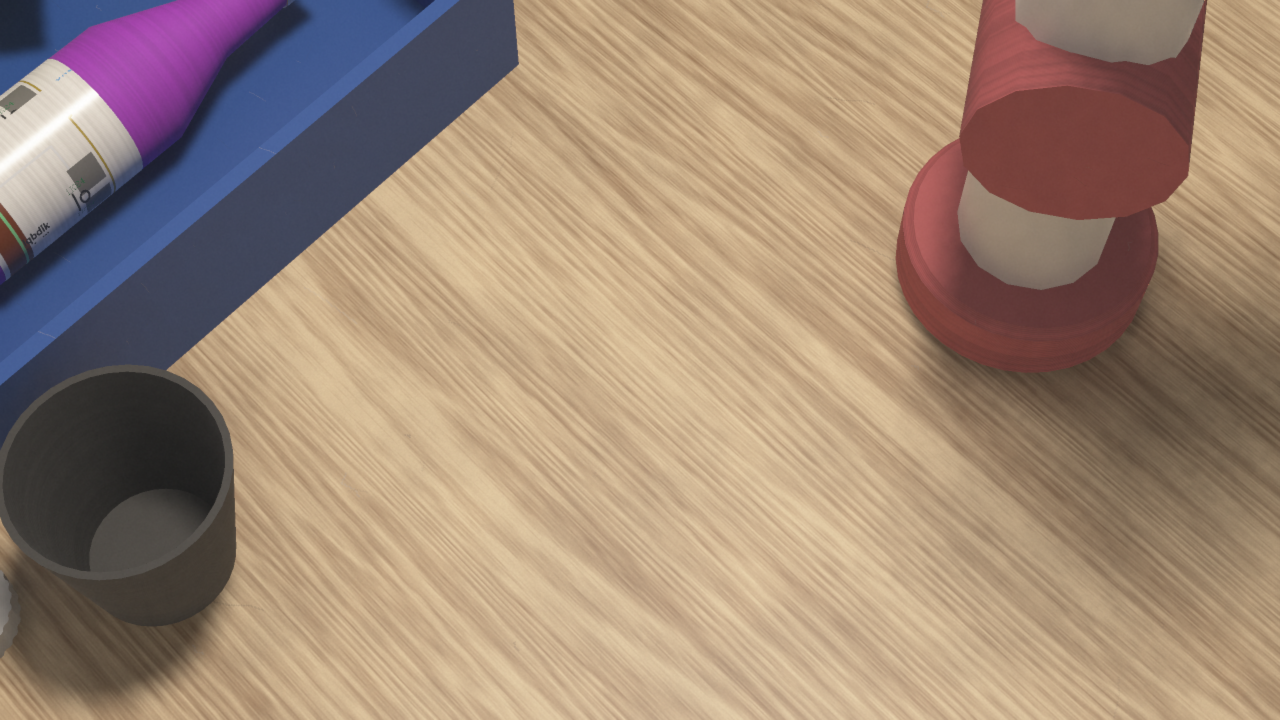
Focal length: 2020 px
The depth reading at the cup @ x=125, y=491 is 80.8 cm.
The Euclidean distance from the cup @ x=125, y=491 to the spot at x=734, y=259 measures 27.2 cm.
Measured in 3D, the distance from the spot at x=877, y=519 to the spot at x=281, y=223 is 27.5 cm.
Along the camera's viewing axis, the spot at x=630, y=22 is 93.0 cm out.
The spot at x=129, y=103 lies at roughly 84.2 cm from the camera.
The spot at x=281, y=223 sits 84.3 cm from the camera.
